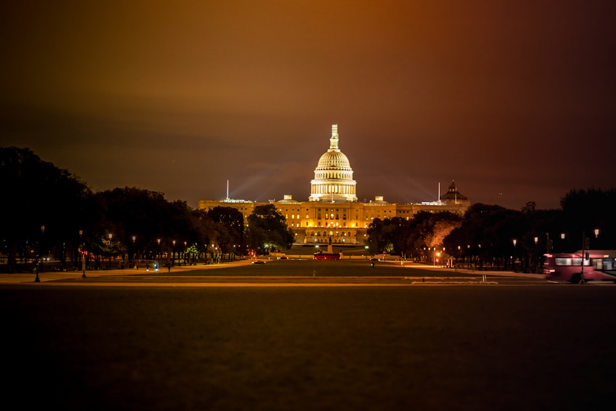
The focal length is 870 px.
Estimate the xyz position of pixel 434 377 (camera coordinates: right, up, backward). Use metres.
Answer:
(2.46, -3.34, -16.83)

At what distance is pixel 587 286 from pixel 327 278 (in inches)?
767

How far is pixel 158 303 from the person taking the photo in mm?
35156

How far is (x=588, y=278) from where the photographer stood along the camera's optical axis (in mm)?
59281

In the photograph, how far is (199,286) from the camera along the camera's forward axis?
165 ft

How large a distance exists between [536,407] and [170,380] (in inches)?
263

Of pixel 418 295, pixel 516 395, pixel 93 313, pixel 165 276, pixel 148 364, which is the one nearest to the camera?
pixel 516 395

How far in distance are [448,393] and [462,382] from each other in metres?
0.99

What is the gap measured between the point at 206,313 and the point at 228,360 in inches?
452

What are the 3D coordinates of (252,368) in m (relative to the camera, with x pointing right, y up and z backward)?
(-1.12, -3.30, -17.55)

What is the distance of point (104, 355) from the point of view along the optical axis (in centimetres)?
1944

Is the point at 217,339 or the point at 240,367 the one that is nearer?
the point at 240,367

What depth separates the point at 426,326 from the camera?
85.4 ft

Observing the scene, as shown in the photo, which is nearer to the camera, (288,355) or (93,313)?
(288,355)

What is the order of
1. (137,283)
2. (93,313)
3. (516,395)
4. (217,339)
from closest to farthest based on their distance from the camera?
(516,395)
(217,339)
(93,313)
(137,283)

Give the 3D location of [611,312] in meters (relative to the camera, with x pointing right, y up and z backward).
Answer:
(11.20, -3.93, -31.98)

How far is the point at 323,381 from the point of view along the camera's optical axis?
16266 millimetres

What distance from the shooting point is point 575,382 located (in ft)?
53.8

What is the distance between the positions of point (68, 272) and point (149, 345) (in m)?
53.6

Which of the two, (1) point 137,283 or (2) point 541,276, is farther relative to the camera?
(2) point 541,276

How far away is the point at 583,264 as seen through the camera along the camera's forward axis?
58.7 meters

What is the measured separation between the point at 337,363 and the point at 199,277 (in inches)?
1944

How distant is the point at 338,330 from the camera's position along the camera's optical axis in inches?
964
